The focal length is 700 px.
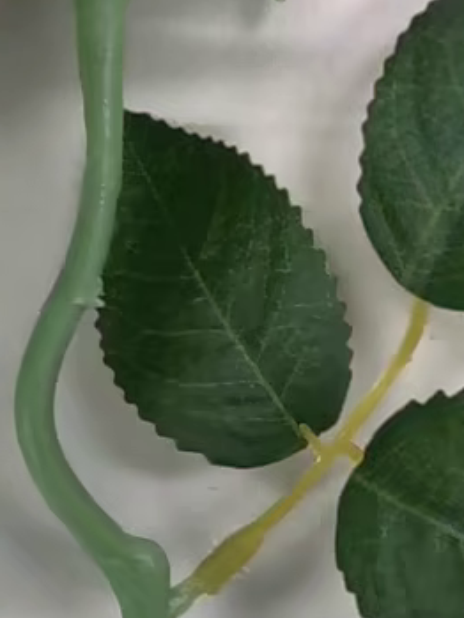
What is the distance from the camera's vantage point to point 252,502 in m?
0.104

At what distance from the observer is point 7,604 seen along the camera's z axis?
0.364 ft

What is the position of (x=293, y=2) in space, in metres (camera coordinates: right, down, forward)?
(0.009, -0.044, 0.102)

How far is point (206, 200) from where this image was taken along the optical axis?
0.298 ft

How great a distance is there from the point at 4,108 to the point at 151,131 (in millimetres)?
29

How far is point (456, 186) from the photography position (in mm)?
83

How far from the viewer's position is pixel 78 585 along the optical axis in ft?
0.358

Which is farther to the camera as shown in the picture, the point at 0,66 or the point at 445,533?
the point at 0,66

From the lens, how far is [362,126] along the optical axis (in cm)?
10.1

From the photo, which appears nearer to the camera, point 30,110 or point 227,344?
point 227,344

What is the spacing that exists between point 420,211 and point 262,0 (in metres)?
0.042

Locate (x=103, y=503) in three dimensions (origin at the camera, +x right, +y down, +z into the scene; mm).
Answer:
(-20, 31, 108)

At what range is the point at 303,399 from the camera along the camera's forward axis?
0.287 feet

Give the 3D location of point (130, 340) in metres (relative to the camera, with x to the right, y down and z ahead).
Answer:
(-0.013, 0.004, 0.091)

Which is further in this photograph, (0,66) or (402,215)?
(0,66)

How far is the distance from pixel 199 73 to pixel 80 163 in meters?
0.023

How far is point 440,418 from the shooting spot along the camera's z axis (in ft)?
0.259

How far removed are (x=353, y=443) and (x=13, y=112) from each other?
0.239 feet

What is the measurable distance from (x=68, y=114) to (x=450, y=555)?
0.269ft

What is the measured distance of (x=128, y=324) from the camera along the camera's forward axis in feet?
0.298

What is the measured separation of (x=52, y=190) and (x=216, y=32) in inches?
1.36
